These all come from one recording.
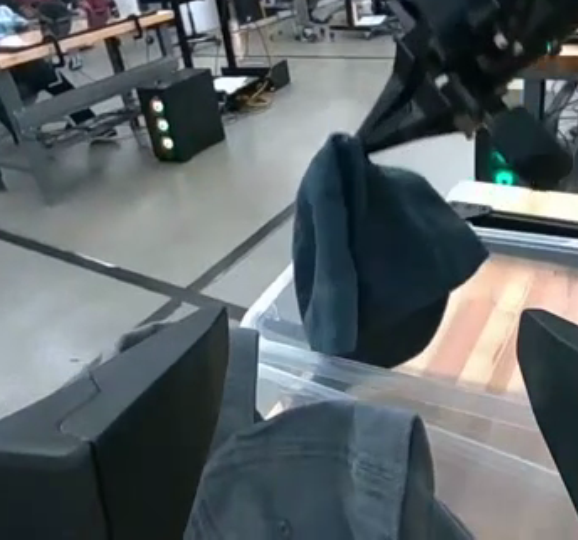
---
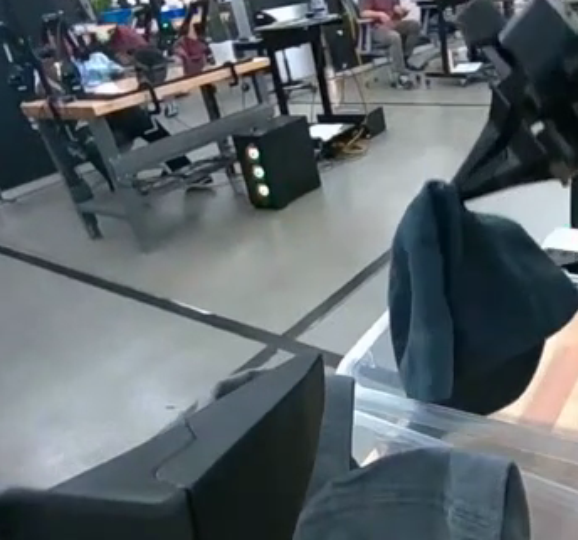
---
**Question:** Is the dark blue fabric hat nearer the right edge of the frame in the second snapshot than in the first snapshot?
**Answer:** yes

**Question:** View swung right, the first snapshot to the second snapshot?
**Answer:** no

